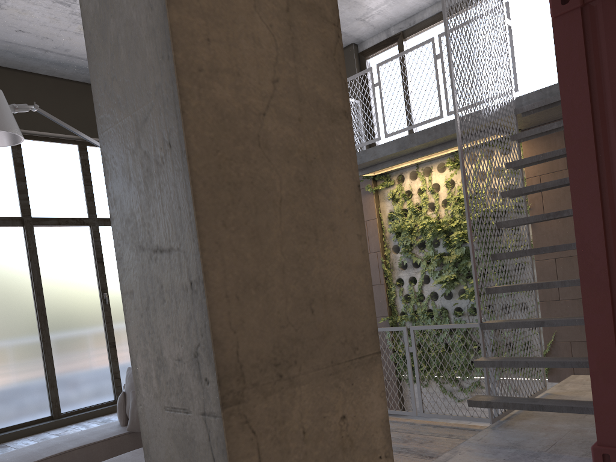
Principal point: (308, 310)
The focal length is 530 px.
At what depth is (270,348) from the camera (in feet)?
3.65

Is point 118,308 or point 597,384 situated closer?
point 597,384

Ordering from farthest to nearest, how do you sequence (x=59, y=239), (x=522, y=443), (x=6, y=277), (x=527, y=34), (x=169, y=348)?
1. (x=59, y=239)
2. (x=6, y=277)
3. (x=527, y=34)
4. (x=522, y=443)
5. (x=169, y=348)

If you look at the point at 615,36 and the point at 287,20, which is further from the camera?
the point at 615,36

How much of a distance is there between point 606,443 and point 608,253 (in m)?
1.18

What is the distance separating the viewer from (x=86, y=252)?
8.22 meters

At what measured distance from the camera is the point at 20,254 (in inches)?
297

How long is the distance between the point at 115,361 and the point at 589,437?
6772 mm

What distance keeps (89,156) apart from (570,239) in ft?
23.2

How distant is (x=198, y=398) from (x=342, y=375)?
37 cm

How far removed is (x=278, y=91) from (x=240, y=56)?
11cm

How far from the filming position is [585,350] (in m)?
6.18

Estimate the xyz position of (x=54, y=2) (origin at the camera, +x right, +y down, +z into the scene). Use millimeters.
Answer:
(-2892, -3511, 6017)

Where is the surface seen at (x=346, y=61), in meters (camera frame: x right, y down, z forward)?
(0.59, -3.83, 8.10)

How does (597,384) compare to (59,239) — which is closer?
(597,384)

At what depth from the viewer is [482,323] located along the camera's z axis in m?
4.57

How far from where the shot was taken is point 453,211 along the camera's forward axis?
23.9 ft

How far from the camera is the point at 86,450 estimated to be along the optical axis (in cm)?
448

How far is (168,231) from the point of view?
1.07m

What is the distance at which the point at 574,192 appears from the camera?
3.25 metres

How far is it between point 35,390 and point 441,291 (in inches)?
236

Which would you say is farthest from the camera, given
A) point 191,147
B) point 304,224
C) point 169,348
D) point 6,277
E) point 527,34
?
point 6,277

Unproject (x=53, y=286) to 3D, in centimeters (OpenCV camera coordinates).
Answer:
(-377, -36, 783)
